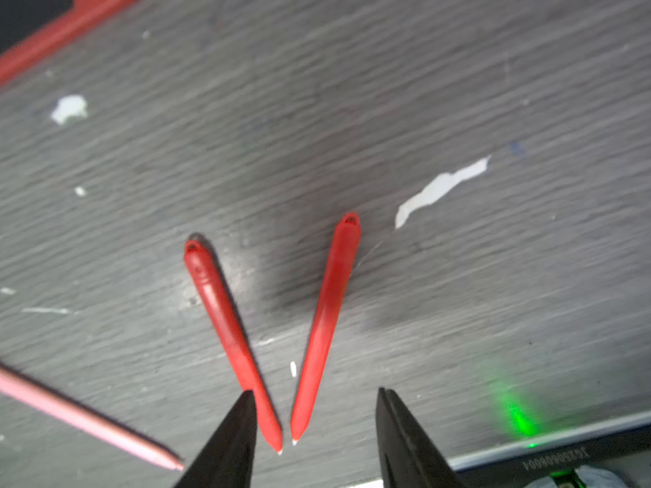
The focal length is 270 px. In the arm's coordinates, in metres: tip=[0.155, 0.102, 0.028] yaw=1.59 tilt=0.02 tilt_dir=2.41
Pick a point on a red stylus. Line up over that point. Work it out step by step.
Red stylus: at (346, 239)
Where the gripper would land: (329, 355)
Gap right in the image ≈ 0.005 m
Gap up in the image ≈ 0.049 m
Image right, in the arm's axes = (cos(yaw), sin(yaw)) = (cos(1.59), sin(1.59)) = (-0.019, 1.000)
Image up, in the arm's axes = (-sin(yaw), cos(yaw)) = (-1.000, -0.019)
Move = gap right * image right + gap up * image up = 0.005 * (-0.019, 1.000) + 0.049 * (-1.000, -0.019) = (-0.049, 0.004) m
Goal = tip + move = (0.155, 0.102) + (-0.049, 0.004) = (0.106, 0.106) m
Distance to move = sqrt((-0.049)^2 + 0.004^2) = 0.049 m
Lined up to begin with (within 0.02 m)? 0.049 >= 0.02, so no
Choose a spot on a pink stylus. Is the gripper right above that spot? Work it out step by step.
Pink stylus: at (29, 393)
Where the gripper would land: (329, 355)
Gap right in the image ≈ -0.130 m
Gap up in the image ≈ -0.020 m
Image right, in the arm's axes = (cos(yaw), sin(yaw)) = (cos(1.59), sin(1.59)) = (-0.019, 1.000)
Image up, in the arm's axes = (-sin(yaw), cos(yaw)) = (-1.000, -0.019)
Move = gap right * image right + gap up * image up = -0.130 * (-0.019, 1.000) + (-0.020) * (-1.000, -0.019) = (0.022, -0.130) m
Goal = tip + move = (0.155, 0.102) + (0.022, -0.130) = (0.177, -0.028) m
Distance to move = sqrt(0.022^2 + (-0.130)^2) = 0.132 m
Lined up (within 0.02 m)? 0.132 >= 0.02, so no
